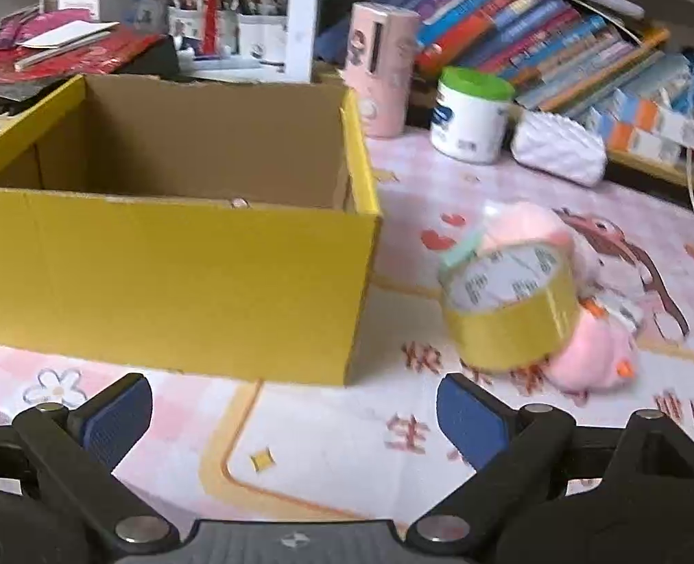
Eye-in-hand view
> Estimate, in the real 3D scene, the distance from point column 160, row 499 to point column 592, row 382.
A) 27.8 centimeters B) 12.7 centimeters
A
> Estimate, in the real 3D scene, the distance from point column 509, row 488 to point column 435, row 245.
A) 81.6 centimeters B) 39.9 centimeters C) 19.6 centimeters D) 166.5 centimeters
B
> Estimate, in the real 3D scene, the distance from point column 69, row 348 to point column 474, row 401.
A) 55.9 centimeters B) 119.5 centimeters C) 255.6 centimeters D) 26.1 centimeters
D
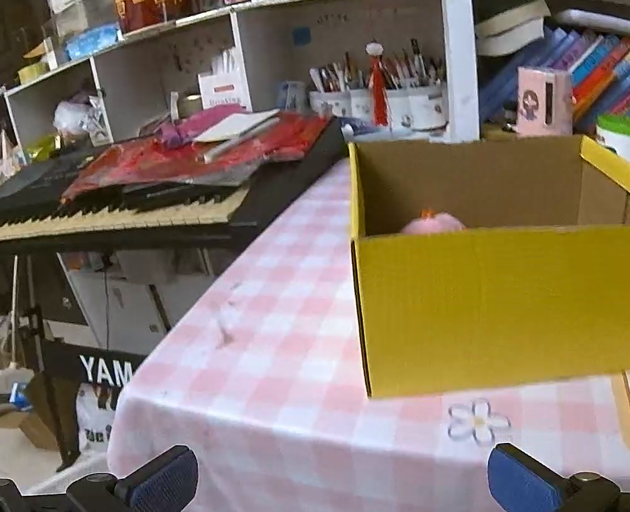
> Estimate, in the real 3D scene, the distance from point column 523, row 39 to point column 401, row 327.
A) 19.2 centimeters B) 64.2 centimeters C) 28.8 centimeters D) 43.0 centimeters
B
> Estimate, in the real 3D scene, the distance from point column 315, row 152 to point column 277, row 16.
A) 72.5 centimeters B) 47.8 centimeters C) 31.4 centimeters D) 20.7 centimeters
B
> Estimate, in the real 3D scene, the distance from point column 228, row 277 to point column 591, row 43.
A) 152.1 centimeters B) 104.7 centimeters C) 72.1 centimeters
C
